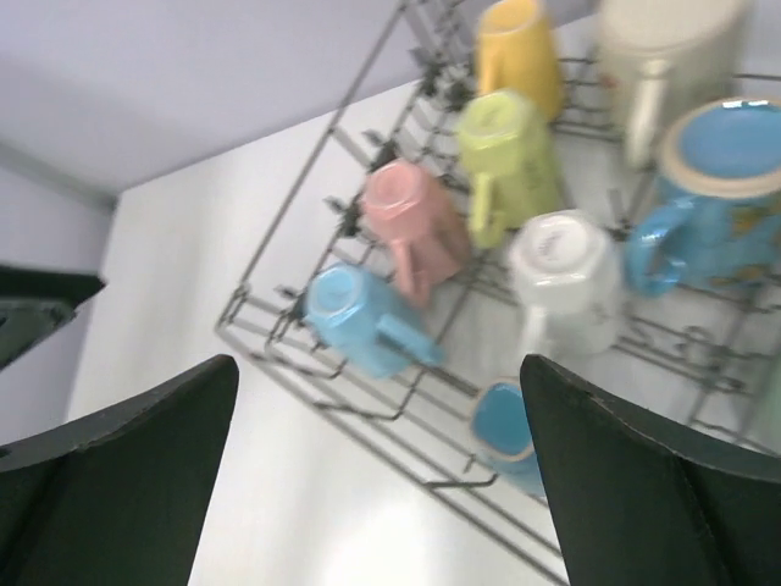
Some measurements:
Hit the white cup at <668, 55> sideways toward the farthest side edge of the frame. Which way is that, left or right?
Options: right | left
left

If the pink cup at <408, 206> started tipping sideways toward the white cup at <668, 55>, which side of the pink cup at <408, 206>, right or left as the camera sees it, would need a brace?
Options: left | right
right

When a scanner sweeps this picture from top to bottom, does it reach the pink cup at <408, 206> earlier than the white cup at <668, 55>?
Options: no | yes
no

